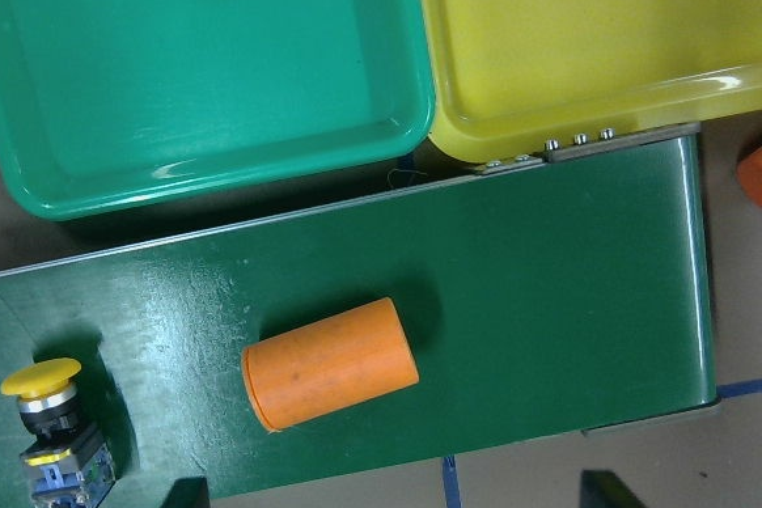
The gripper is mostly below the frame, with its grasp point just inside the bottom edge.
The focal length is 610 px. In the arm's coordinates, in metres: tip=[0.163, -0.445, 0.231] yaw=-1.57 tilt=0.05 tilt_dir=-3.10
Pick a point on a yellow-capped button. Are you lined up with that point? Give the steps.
Yellow-capped button: pixel (45, 379)
Spot straight below the gripper: (370, 346)
Error right in the image ~ -0.163 m
Error up in the image ~ -0.017 m
Image right, in the arm's axes = (cos(yaw), sin(yaw)) = (cos(-1.57), sin(-1.57)) = (0.001, -1.000)
Image up, in the arm's axes = (-sin(yaw), cos(yaw)) = (1.000, 0.001)
Move = error right * image right + error up * image up = -0.163 * (0.001, -1.000) + (-0.017) * (1.000, 0.001) = (-0.017, 0.163) m
New position = tip + move = (0.163, -0.445) + (-0.017, 0.163) = (0.146, -0.282) m
Distance to move = sqrt((-0.017)**2 + 0.163**2) = 0.164 m
Lined up (within 0.02 m)? 0.164 >= 0.02, so no
